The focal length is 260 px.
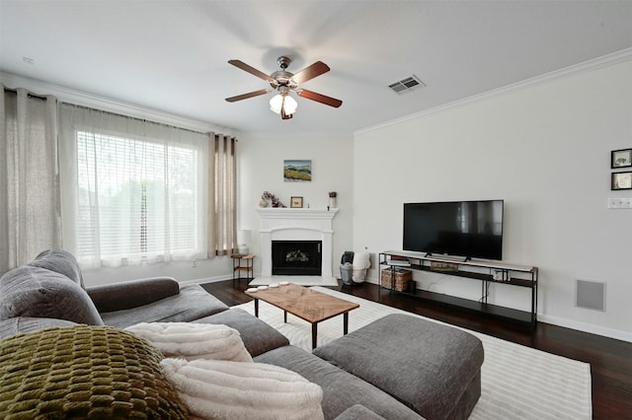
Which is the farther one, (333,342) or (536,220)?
(536,220)

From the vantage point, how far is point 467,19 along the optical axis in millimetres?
2121

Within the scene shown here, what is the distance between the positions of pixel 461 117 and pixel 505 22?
1.60 meters

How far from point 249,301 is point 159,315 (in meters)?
1.78

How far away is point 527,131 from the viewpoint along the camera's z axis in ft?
10.3

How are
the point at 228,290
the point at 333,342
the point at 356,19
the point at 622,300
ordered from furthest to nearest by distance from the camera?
the point at 228,290 → the point at 622,300 → the point at 356,19 → the point at 333,342

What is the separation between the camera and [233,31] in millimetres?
2264

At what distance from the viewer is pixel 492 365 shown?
2121 mm

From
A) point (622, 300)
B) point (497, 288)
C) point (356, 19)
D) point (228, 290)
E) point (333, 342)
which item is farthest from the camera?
point (228, 290)

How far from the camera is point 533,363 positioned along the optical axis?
7.06 ft

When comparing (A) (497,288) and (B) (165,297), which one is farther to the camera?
(A) (497,288)

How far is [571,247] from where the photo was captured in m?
2.85

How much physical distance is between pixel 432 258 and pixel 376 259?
3.94ft

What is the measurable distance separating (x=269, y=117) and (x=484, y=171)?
10.6 ft

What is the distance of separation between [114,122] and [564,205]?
578 centimetres

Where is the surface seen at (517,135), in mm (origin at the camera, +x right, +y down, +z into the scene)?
(2469, -911, 3209)

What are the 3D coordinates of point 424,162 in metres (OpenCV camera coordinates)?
(1.68, -0.74, 4.07)

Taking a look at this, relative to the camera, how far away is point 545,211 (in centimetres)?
302

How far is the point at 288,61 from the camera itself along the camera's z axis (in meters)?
2.63

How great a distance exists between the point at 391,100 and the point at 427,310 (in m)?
2.83

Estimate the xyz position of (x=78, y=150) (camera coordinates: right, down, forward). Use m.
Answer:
(-3.11, -0.78, 3.44)

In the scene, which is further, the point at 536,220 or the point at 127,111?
the point at 127,111

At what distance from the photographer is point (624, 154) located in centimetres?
259
